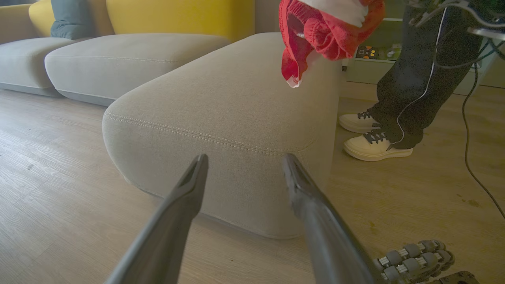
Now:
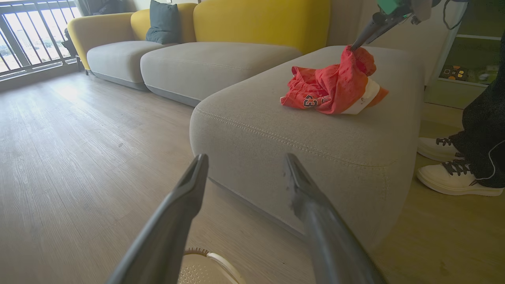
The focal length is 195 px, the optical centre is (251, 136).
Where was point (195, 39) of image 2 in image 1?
[113, 31]
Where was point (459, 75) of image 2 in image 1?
[371, 54]
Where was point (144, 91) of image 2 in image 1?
[57, 97]
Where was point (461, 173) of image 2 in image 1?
[379, 141]
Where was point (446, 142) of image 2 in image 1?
[366, 116]
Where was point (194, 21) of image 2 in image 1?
[108, 11]
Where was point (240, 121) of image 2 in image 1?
[156, 121]
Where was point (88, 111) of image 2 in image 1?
out of view
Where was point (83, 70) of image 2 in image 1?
out of view
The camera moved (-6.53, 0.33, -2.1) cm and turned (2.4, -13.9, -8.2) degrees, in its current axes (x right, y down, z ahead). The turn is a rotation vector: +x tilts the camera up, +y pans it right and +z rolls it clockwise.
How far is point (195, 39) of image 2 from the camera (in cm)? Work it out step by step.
Same point in image 1: (113, 31)
Lens distortion: small
Without the rotation = (113, 31) rotated by (-2.4, 13.9, 8.2) degrees = (189, 40)
Shift in x = 189 − 195 = -6 px, too small to triangulate
Depth ≈ 171.7 cm
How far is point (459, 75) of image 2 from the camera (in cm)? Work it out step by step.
Same point in image 1: (371, 54)
Lens distortion: too large to triangulate
Depth ≈ 114.5 cm
